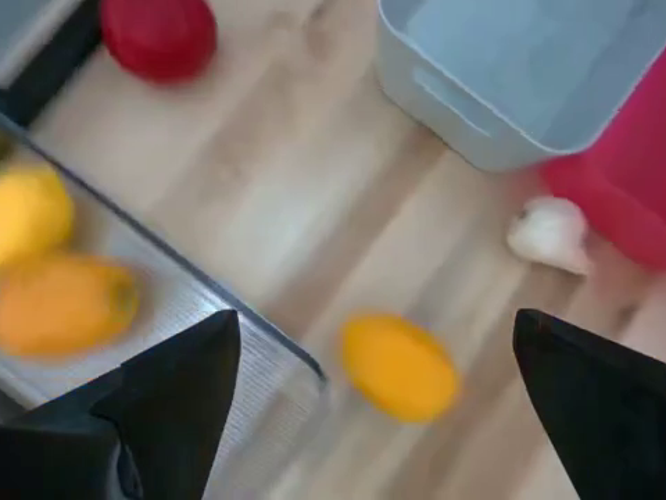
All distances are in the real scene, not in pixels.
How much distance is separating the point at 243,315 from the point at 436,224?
0.141 m

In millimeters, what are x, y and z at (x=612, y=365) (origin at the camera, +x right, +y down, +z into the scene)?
(46, 19, 74)

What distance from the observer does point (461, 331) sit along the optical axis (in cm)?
29.7

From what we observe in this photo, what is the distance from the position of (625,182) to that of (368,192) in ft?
0.592

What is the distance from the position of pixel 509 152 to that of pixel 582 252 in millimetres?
86

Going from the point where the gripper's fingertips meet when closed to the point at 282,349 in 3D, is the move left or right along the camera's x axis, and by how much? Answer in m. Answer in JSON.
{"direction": "left", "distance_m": 0.043}

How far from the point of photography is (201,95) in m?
0.301

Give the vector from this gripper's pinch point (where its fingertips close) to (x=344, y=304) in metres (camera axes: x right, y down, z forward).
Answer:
(-0.003, 0.016, 0.184)

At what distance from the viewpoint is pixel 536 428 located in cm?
29.4

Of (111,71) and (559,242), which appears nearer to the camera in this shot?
(559,242)

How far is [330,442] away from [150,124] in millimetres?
238

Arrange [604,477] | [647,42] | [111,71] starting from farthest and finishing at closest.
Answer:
[111,71], [647,42], [604,477]

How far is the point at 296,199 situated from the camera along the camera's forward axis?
0.298m

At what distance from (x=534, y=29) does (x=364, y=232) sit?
0.622 ft

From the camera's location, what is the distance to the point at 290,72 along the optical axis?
0.305m

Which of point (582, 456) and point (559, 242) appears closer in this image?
point (582, 456)

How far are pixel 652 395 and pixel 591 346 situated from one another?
1.8cm

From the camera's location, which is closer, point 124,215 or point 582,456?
point 582,456

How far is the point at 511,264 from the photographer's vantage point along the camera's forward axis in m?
0.303

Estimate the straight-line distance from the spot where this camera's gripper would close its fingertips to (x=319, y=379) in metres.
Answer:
0.191

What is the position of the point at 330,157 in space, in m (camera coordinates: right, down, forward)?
(-0.001, -0.062, 0.302)

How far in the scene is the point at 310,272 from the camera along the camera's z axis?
0.294 m

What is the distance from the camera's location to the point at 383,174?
0.993ft

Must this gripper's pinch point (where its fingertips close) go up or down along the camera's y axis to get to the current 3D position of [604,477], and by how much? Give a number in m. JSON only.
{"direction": "down", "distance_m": 0.018}

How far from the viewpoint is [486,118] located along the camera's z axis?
239 millimetres

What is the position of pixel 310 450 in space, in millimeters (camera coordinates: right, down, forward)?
(-15, 128, 284)

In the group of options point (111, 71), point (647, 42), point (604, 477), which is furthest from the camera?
point (111, 71)
